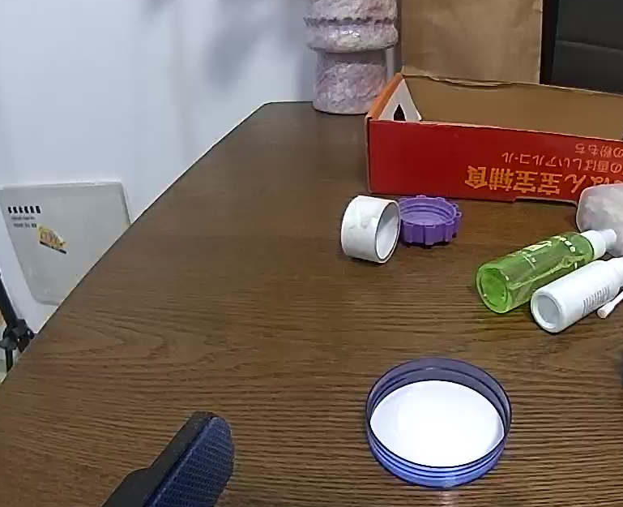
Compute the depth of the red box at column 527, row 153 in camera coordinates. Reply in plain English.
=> From where the picture was taken, the red box at column 527, row 153 is about 38.4cm away.
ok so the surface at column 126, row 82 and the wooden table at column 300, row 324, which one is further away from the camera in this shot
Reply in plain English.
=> Of the surface at column 126, row 82 and the wooden table at column 300, row 324, the one sitting further away is the surface at column 126, row 82.
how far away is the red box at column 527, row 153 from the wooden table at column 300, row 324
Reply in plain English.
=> The real-world distance between the wooden table at column 300, row 324 and the red box at column 527, row 153 is approximately 24.0cm.
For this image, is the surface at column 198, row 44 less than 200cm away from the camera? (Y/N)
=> Y
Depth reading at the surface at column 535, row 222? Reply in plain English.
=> The range from the camera to the surface at column 535, row 222 is 38.2cm.
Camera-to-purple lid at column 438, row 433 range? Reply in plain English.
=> In camera coordinates, the purple lid at column 438, row 433 has a depth of 21.5cm.
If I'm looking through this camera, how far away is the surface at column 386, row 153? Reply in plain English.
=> The estimated depth of the surface at column 386, row 153 from the camera is 42.1cm.
